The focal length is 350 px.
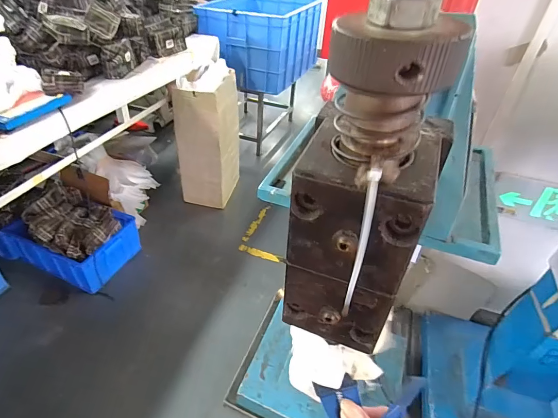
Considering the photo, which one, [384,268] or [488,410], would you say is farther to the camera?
[488,410]

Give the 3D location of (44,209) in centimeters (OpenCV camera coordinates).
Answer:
(-100.2, 0.4, 140.1)

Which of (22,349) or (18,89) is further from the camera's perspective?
(22,349)

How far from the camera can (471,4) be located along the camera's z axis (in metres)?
0.785

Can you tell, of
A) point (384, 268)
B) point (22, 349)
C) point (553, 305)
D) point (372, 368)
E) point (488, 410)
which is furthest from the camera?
point (22, 349)

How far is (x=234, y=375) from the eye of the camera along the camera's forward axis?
1.194 m

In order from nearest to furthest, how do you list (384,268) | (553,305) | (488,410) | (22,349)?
(384,268) → (553,305) → (488,410) → (22,349)

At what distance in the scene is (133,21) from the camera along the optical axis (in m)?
1.472

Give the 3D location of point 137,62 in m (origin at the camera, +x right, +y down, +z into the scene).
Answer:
(-0.629, -0.649, 1.487)

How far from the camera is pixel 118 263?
1544 millimetres

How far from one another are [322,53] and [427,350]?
1074 mm

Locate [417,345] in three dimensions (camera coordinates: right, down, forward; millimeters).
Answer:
(512, 515, 1365)

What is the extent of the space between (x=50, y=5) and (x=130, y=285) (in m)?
1.334

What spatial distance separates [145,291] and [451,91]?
1.419 metres

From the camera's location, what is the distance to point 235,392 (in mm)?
1165

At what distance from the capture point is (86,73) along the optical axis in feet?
4.493

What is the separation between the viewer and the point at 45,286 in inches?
59.49

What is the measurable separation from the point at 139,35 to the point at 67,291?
1187 millimetres

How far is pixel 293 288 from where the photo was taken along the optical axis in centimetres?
20.5

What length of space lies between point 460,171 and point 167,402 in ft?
3.606

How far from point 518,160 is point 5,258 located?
214.9cm

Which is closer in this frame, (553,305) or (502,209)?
(553,305)

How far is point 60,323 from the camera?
1.375 metres
